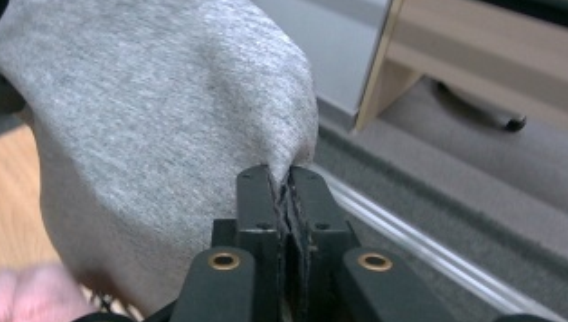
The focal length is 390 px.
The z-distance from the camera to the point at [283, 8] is 1471 mm.
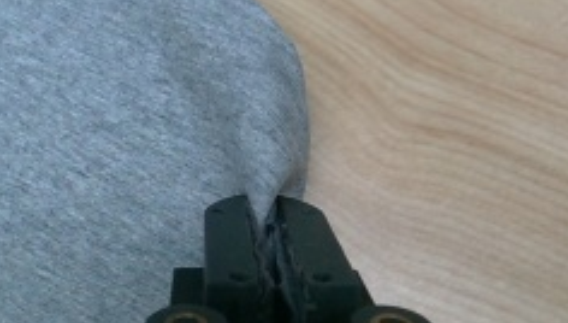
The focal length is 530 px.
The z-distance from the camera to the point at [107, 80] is 102 mm.
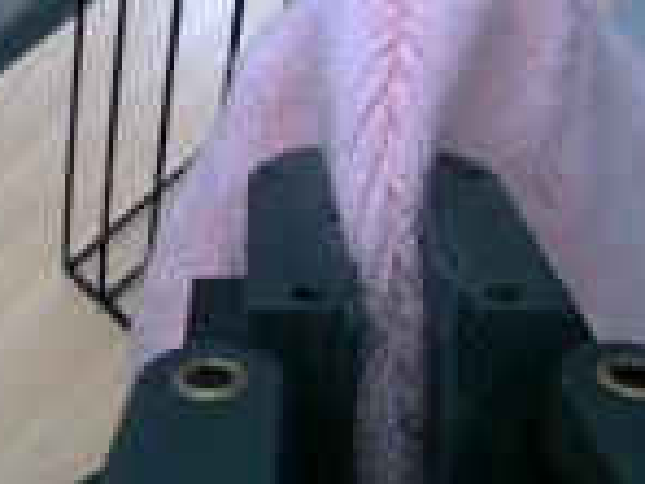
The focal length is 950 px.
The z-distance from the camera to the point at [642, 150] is 149 mm.
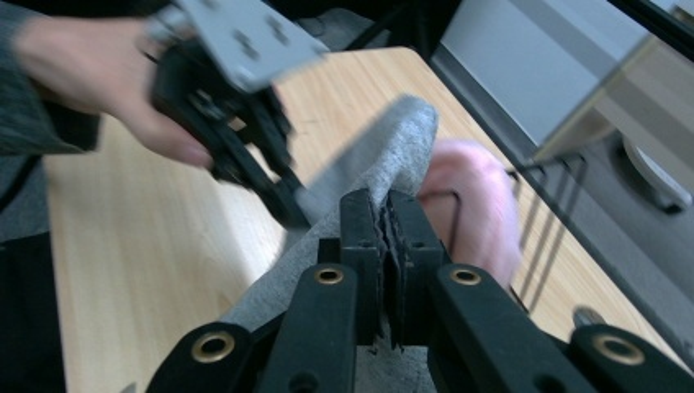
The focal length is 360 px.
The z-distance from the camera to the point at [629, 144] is 1596 mm.
